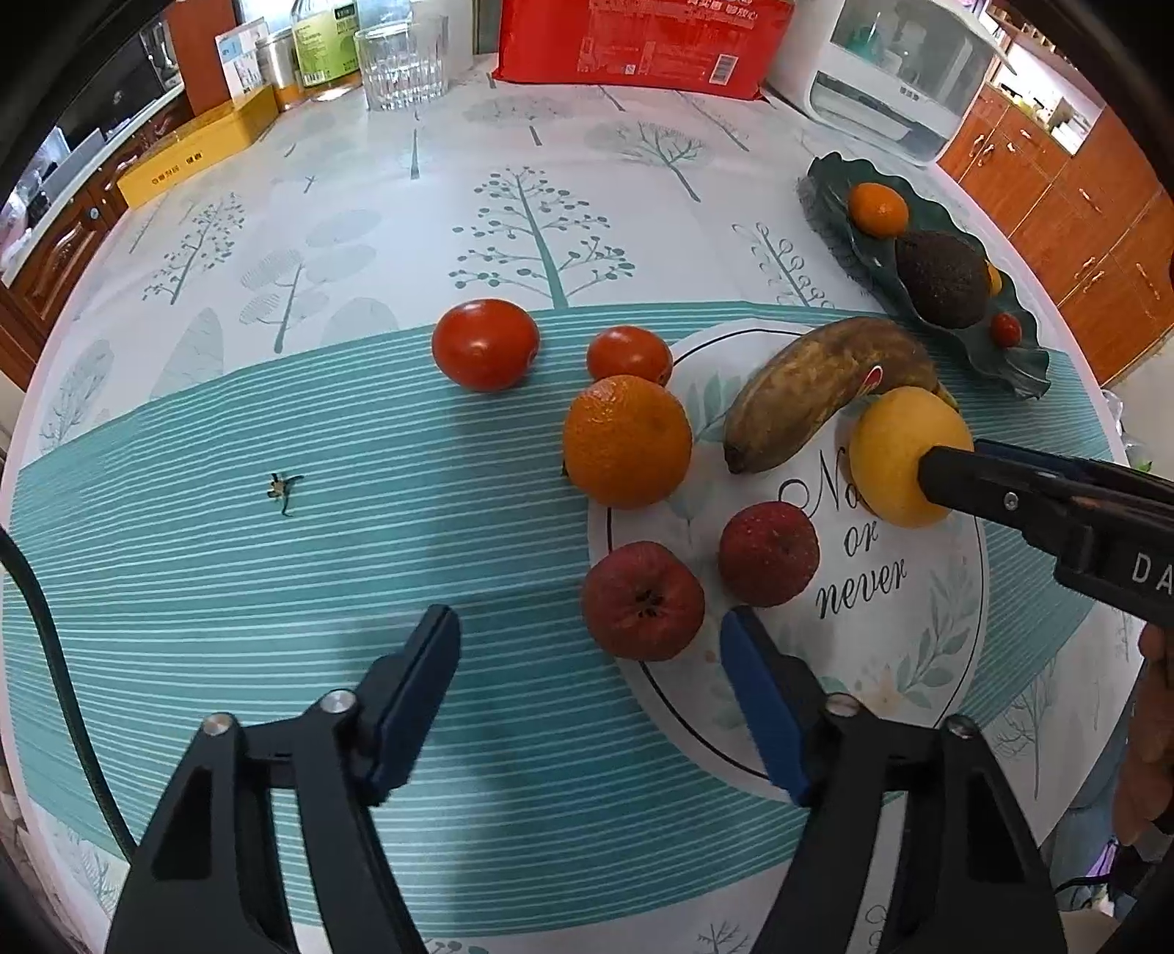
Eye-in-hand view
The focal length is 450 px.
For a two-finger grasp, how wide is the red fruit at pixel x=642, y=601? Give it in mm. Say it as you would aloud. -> Thirty-three millimetres
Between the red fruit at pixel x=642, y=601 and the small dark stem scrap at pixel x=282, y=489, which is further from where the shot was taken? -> The small dark stem scrap
